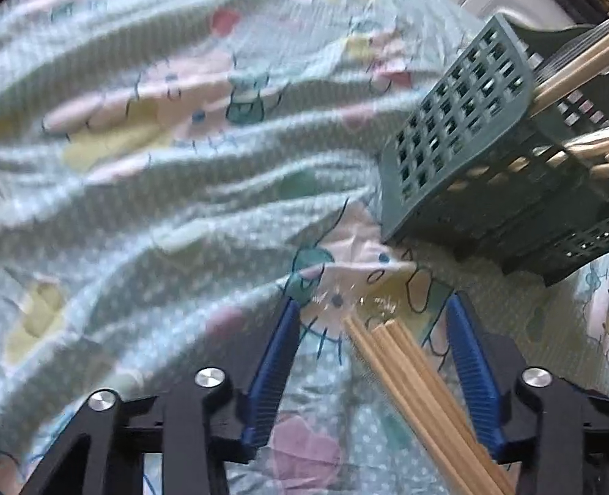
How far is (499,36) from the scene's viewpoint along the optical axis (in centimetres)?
14.2

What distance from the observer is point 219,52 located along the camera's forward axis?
0.704 ft

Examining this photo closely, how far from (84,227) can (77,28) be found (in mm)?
135

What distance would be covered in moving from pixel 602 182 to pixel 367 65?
0.197 meters

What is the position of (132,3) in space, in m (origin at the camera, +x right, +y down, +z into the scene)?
(-0.126, -0.159, 0.199)

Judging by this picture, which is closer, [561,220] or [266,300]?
[266,300]

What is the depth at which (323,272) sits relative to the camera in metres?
0.178

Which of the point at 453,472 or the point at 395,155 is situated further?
the point at 395,155

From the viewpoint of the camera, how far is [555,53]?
15.7 centimetres

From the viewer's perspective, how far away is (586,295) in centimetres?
27.5

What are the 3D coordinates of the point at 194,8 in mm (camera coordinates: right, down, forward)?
(-82, -159, 213)

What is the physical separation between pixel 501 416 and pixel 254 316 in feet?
0.350

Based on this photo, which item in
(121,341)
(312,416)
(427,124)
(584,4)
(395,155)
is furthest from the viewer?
(584,4)

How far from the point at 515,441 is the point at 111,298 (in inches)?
5.44

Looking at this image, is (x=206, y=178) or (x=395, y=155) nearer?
(x=206, y=178)

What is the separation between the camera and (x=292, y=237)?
17.9cm

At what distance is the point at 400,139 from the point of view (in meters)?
0.224

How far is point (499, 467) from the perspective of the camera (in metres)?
0.170

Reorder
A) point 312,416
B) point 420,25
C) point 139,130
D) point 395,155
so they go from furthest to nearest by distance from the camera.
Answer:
point 420,25 → point 395,155 → point 139,130 → point 312,416

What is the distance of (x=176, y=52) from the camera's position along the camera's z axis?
201 millimetres

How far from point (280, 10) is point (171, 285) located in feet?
0.776

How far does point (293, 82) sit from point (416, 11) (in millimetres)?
276

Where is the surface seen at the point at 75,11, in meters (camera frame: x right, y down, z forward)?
(-0.159, -0.145, 0.177)
